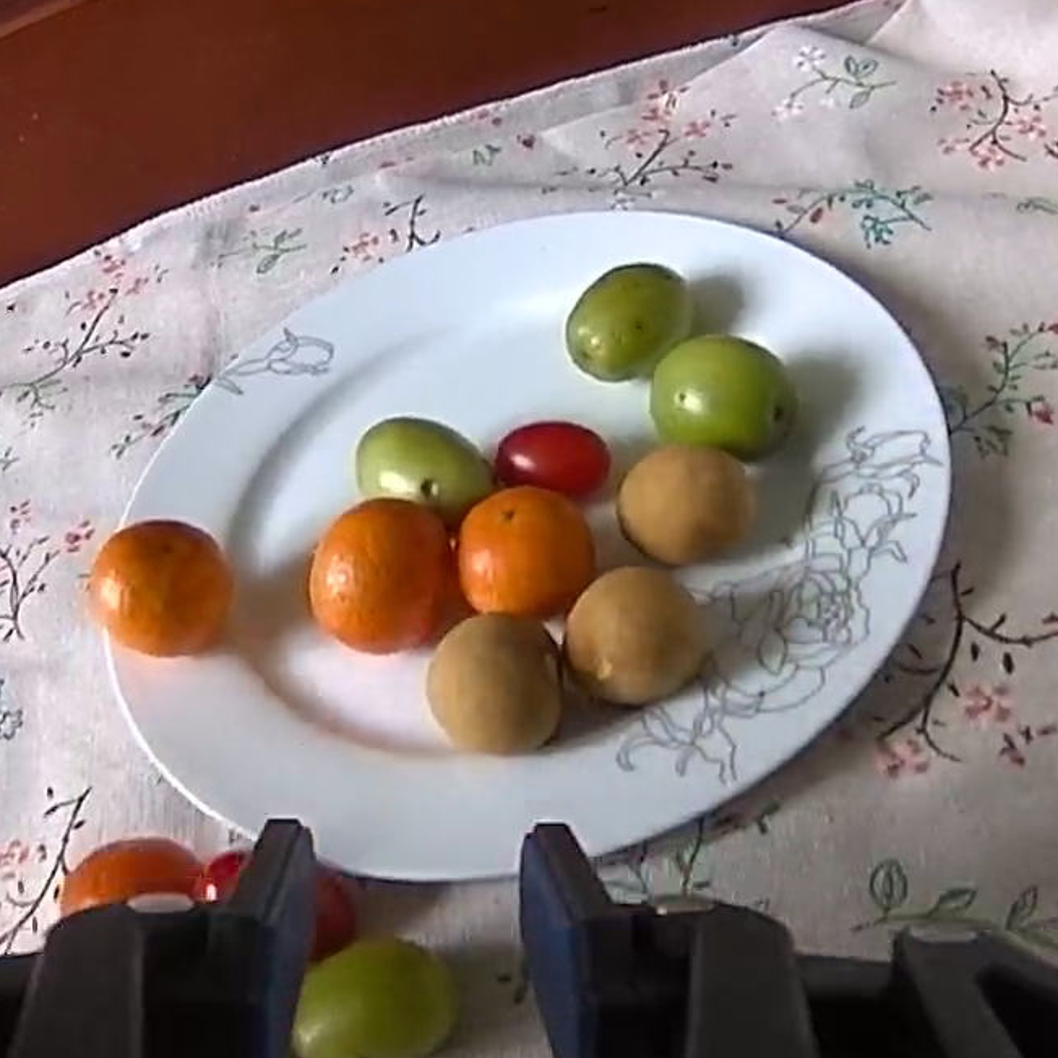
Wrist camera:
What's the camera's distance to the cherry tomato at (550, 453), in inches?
11 in.

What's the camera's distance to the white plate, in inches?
10 in.

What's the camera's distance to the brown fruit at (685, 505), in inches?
10 in.

